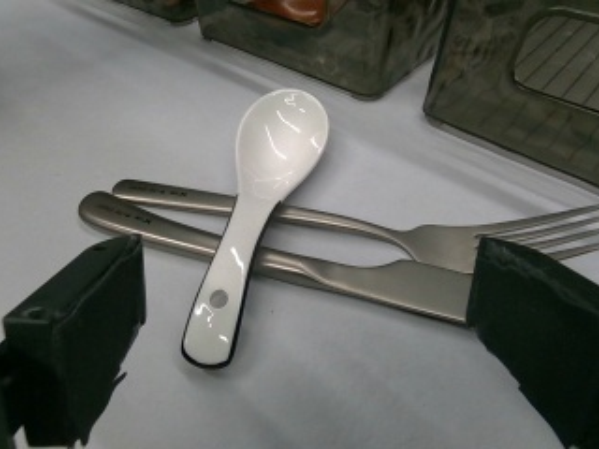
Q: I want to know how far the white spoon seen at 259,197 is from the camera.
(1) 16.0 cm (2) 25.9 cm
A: (1) 16.0 cm
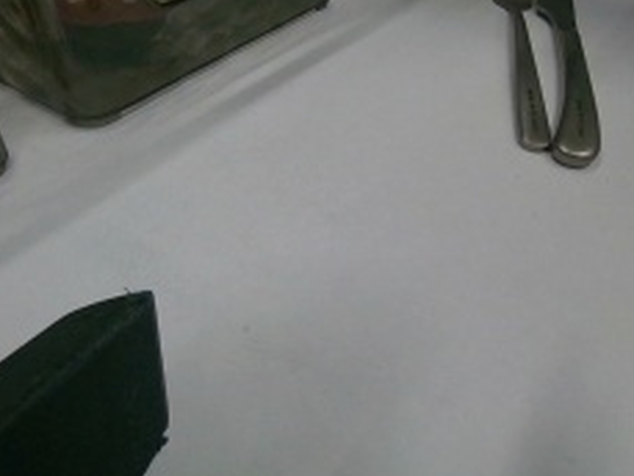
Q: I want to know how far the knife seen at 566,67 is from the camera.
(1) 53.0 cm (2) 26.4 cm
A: (2) 26.4 cm
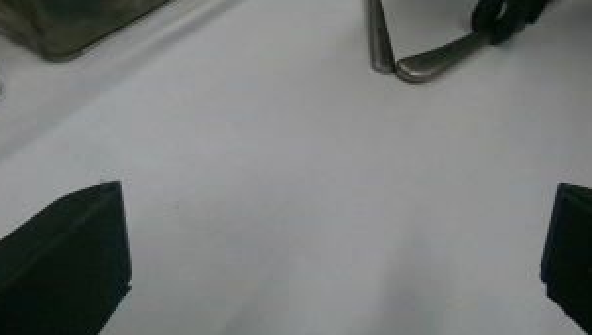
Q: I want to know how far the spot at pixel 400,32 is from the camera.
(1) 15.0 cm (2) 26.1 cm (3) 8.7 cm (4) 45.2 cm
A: (2) 26.1 cm
